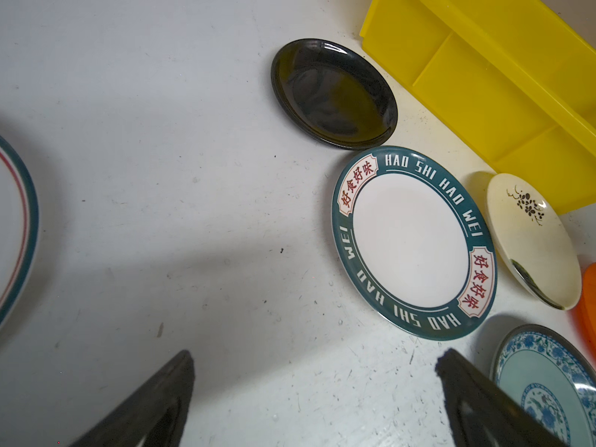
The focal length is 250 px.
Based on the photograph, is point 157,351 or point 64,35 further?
point 64,35

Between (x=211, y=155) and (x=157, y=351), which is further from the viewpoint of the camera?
(x=211, y=155)

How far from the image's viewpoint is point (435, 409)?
192mm

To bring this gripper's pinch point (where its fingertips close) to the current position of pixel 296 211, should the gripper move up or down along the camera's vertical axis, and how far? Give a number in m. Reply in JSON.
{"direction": "up", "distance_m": 0.059}

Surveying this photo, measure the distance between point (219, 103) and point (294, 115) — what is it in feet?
0.24

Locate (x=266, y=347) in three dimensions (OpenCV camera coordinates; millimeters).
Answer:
(-21, 81, 179)

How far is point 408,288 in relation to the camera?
22.4 centimetres

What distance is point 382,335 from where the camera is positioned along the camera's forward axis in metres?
0.20

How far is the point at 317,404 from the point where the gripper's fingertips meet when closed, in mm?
104

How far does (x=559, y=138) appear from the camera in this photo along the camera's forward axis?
0.819ft

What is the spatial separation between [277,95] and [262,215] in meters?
0.12

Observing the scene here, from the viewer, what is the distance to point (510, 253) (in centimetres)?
27.3

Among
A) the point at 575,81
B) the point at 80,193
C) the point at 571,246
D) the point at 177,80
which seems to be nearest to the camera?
the point at 80,193

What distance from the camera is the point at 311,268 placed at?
0.685 feet

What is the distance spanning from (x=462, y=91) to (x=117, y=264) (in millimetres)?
379

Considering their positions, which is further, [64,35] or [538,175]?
[538,175]

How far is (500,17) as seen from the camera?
373 millimetres

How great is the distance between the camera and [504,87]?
252 millimetres

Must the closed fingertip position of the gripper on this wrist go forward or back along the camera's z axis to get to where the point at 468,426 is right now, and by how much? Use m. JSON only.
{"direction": "back", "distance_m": 0.017}

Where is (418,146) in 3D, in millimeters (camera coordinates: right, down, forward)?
(152, -90, 301)

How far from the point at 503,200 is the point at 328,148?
0.23 meters

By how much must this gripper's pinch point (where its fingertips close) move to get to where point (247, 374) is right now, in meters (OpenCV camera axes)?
(-0.039, 0.045, 0.076)

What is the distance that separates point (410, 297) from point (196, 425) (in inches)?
7.07

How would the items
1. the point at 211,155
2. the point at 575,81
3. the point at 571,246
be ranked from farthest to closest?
the point at 575,81 → the point at 571,246 → the point at 211,155

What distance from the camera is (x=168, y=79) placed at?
242mm

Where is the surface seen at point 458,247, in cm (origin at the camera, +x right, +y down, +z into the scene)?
(17.0, 2.4, 25.3)

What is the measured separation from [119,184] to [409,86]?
350 millimetres
